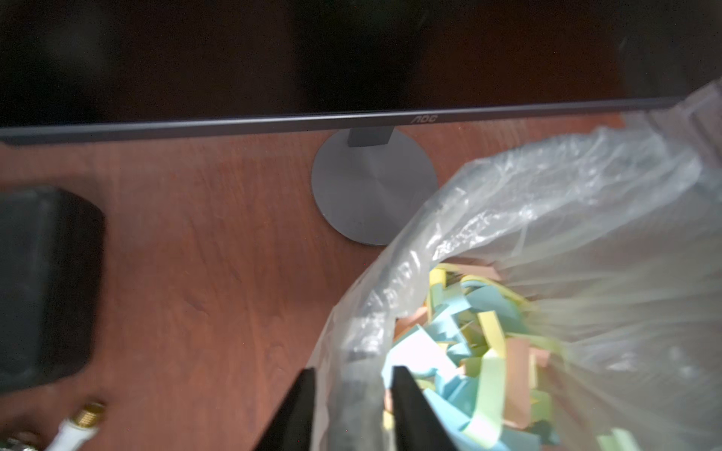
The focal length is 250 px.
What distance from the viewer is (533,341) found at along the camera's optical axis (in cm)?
20.5

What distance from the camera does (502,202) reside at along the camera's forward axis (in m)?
0.129

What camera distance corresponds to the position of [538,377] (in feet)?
0.666

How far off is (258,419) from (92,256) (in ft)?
0.848

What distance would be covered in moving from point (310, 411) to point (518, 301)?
200 mm

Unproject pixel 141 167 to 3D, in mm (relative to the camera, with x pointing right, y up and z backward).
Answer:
(-288, 78, -340)

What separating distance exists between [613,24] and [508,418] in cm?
26.0

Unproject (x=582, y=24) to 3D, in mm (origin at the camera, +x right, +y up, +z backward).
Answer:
(148, 125, -165)

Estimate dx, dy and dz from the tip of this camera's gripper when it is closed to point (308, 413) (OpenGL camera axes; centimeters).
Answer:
(-1.5, -0.2, 1.9)

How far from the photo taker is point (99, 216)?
0.310 meters

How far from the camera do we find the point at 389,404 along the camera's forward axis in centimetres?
8.7

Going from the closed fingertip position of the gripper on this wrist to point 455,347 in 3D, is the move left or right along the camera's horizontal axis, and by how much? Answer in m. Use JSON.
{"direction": "right", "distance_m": 0.077}

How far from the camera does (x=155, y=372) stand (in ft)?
0.903

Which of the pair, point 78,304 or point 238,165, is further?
point 238,165

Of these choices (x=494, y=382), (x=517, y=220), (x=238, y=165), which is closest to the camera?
(x=517, y=220)

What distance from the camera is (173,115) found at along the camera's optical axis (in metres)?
0.171

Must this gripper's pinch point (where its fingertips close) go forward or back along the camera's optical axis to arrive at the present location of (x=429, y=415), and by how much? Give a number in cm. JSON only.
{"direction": "back", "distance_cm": 2.6}

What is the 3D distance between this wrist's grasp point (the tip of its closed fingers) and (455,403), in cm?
12.5

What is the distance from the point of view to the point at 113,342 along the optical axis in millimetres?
277

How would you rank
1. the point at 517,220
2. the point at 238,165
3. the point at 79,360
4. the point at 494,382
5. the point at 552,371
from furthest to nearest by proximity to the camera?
the point at 238,165 → the point at 79,360 → the point at 552,371 → the point at 494,382 → the point at 517,220

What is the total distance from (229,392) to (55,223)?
24.0 cm

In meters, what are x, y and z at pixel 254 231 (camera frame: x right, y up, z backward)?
(-0.136, -0.004, -0.337)

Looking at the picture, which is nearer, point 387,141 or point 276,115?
point 276,115

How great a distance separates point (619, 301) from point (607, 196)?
0.077 metres

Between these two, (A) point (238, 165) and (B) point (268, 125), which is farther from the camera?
(A) point (238, 165)

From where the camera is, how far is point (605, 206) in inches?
5.47

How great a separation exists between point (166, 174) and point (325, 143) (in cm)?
21.9
